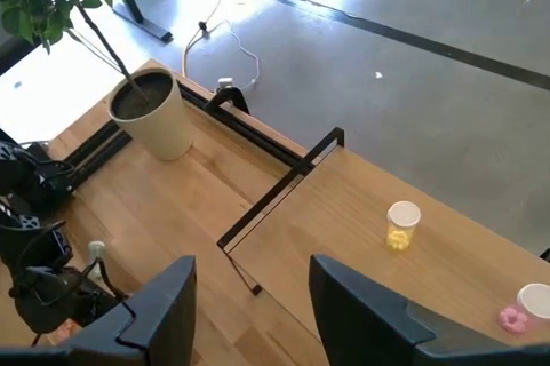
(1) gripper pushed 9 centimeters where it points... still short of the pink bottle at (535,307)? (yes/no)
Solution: yes
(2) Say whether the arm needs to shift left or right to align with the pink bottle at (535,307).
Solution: right
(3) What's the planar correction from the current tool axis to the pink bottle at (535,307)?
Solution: right 22.2 centimeters; down 11.1 centimeters
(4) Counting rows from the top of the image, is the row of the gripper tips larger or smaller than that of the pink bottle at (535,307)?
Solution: smaller
